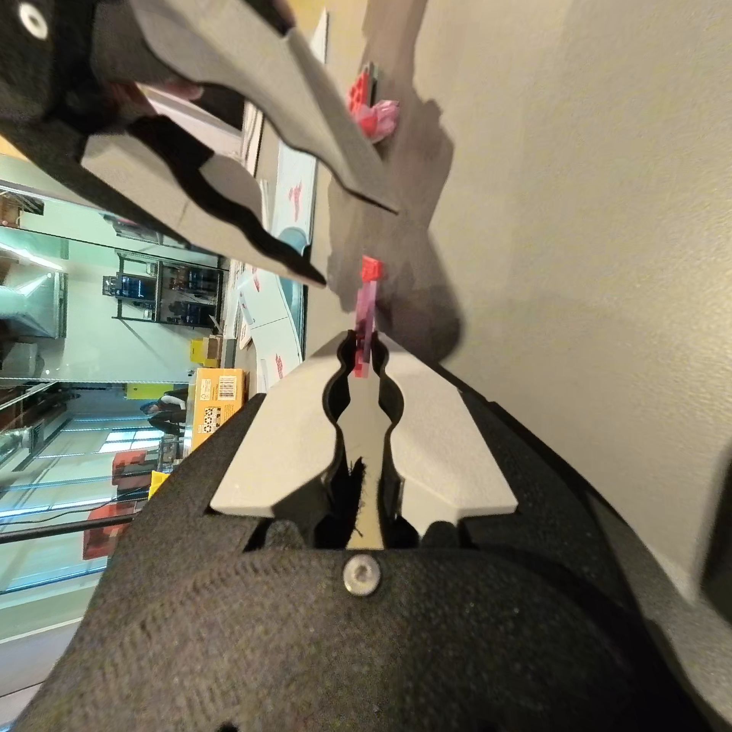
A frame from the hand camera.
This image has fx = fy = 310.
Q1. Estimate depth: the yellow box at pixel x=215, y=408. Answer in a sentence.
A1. The distance from the camera to the yellow box at pixel x=215, y=408 comes out to 40.8 centimetres.

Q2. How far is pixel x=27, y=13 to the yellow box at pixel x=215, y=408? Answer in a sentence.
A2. The 3D distance between pixel x=27, y=13 and the yellow box at pixel x=215, y=408 comes to 37.4 centimetres.

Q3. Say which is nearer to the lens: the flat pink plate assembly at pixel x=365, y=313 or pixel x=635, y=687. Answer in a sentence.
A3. Of the flat pink plate assembly at pixel x=365, y=313 and pixel x=635, y=687, the one in front from the camera's view is pixel x=635, y=687.

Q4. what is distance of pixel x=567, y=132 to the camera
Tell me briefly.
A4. The photo places pixel x=567, y=132 at a depth of 9.0 centimetres.

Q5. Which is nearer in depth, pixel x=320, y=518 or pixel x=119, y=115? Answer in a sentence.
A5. When pixel x=320, y=518 and pixel x=119, y=115 are compared by distance to the camera, the closer is pixel x=320, y=518.

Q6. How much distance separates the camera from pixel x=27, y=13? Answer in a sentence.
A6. In this image, the depth of pixel x=27, y=13 is roughly 8.3 centimetres.

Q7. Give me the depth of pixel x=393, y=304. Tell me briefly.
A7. The range from the camera to pixel x=393, y=304 is 15.6 centimetres.

